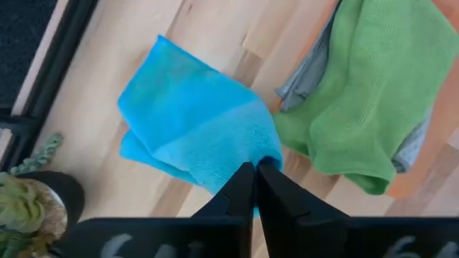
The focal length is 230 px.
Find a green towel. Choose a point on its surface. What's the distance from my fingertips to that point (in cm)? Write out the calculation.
Where the fingertips would meet: pixel (253, 171), depth ≈ 11.0 cm
Green towel: pixel (394, 41), depth ≈ 21.6 cm
Ahead = object depth - fingertip depth = 21.6 - 11.0 = 10.6 cm
Right of the fingertips ≈ 14.3 cm
Down from the fingertips ≈ -10.3 cm
Distance = √(ahead² + right² + down²) = √(10.6² + 14.3² + (-10.3)²) = 20.6 cm
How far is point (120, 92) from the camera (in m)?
0.32
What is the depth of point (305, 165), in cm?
32.8
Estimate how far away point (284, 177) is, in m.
0.09
